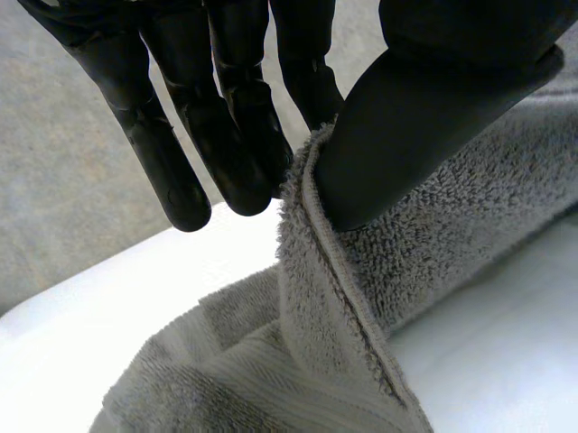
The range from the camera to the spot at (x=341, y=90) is 725 mm.
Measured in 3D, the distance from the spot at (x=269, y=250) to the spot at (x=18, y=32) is 498 mm.
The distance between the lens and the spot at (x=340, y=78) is 718 mm.
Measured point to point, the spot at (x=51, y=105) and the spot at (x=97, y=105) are 65 mm apart.
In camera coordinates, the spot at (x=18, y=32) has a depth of 519 mm.
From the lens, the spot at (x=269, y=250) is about 421 mm away.
